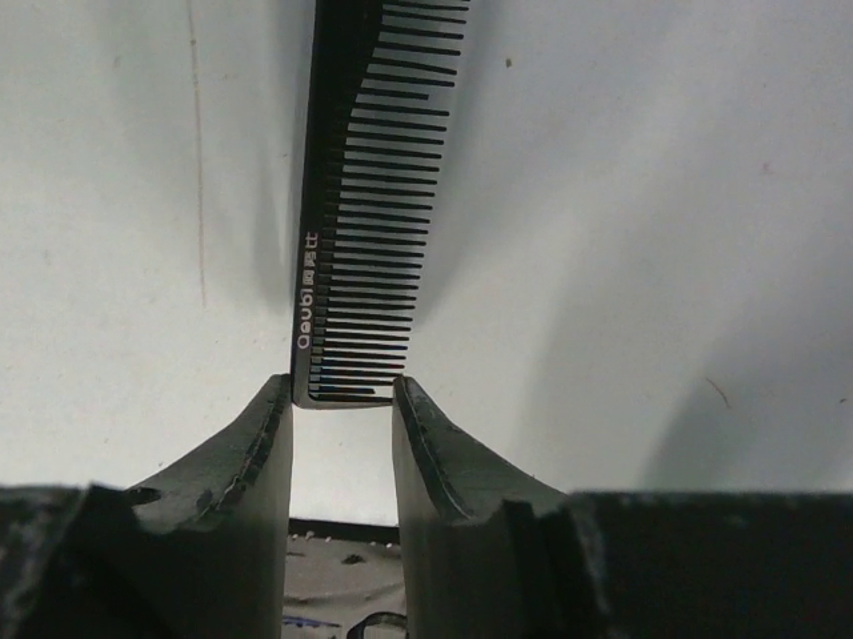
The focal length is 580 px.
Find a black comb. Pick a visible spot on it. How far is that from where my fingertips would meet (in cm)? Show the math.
Where the fingertips would meet: at (345, 387), depth ≈ 14.9 cm
Black comb: at (387, 43), depth ≈ 11.0 cm
Ahead = object depth - fingertip depth = 11.0 - 14.9 = -3.9 cm
Right of the fingertips ≈ 0.8 cm
Down from the fingertips ≈ -7.1 cm
Straight-line distance = √(ahead² + right² + down²) = √((-3.9)² + 0.8² + (-7.1)²) = 8.1 cm
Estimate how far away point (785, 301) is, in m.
0.14
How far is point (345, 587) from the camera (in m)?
0.23
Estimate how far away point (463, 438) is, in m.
0.10
